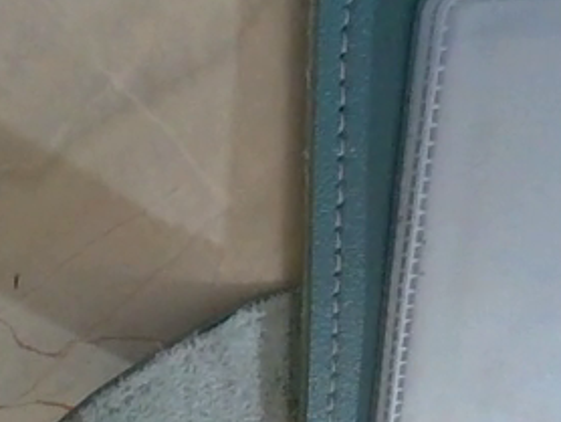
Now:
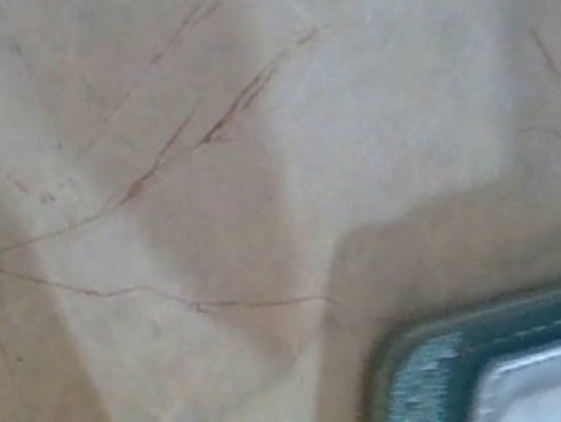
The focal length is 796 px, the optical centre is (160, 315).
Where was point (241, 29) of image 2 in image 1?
out of view
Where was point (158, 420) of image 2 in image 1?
[110, 83]
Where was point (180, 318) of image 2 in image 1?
out of view
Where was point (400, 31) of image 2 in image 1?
out of view
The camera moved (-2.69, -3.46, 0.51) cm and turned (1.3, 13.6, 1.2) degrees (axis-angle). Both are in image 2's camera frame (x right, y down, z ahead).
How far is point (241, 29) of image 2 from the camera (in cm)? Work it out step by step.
Match in image 1: out of view, so can't triangulate
Depth ≈ 6.6 cm
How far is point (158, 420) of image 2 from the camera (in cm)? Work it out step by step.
Match in image 1: (110, 83)
Lens distortion: small
With the camera's turn undone = (110, 83) rotated by (-1.3, -13.6, -1.2) degrees = (-90, 96)
Parallax in y = 96 − 420 = -324 px
Pixels from centre = 96 − 315 = -219 px
Depth = (focal length × move down − pixels from centre × move ahead) / parallax = (796 × (-3.46) − (-219) × 0.51) / (-324) = (-2754.16 − (-111.69)) / (-324) = -2642.47 / (-324) = 8.2 cm
